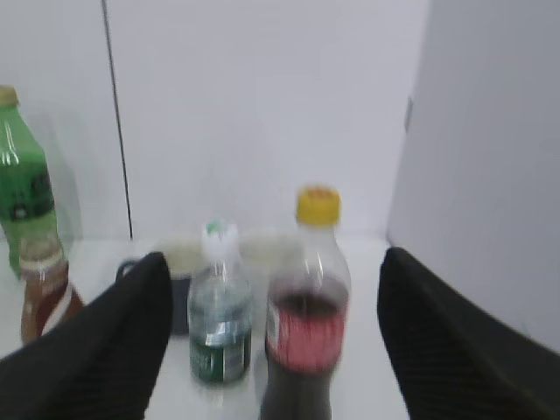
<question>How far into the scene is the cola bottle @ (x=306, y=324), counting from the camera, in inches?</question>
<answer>11.8 in</answer>
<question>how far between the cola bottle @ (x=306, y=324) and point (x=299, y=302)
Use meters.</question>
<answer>0.016 m</answer>
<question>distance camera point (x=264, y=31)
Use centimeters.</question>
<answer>55.9 cm</answer>
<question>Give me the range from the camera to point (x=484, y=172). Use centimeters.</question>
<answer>48.1 cm</answer>
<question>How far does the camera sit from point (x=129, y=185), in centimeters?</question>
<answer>62.6 cm</answer>
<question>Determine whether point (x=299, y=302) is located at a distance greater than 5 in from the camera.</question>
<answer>Yep</answer>
